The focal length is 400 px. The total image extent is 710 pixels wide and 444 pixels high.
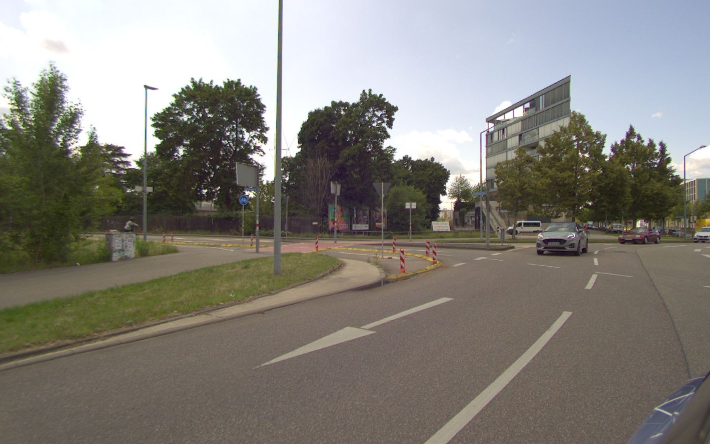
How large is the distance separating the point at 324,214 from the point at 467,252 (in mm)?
26969

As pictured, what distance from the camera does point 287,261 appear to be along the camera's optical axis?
14.9 metres

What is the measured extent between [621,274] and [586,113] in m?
38.5

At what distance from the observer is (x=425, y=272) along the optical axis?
12148 mm

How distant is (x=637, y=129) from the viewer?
150ft

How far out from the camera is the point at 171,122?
175 feet

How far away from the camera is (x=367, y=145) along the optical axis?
39652mm

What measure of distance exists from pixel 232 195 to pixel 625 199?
45.5 metres

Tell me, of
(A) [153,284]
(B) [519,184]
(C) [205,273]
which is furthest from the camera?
(B) [519,184]

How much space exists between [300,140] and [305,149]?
5.68 feet

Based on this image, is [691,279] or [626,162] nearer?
[691,279]

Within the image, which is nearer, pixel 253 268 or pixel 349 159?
pixel 253 268

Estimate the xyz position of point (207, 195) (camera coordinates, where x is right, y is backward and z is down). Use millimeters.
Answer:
(-20501, -54688, -3586)

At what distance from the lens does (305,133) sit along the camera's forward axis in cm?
4626

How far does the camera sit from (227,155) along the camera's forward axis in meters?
52.1

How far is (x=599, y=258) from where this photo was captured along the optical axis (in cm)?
1604

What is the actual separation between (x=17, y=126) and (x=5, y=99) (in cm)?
158

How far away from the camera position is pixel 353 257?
58.1ft

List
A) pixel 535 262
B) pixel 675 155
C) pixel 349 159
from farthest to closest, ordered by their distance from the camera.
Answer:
pixel 675 155 > pixel 349 159 > pixel 535 262

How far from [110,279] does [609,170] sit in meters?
44.3

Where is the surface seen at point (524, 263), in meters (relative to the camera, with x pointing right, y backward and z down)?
(6.12, -14.51, 1.44)

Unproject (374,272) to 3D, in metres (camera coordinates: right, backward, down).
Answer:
(0.58, -12.10, 1.46)

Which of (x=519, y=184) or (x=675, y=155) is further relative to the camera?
(x=675, y=155)
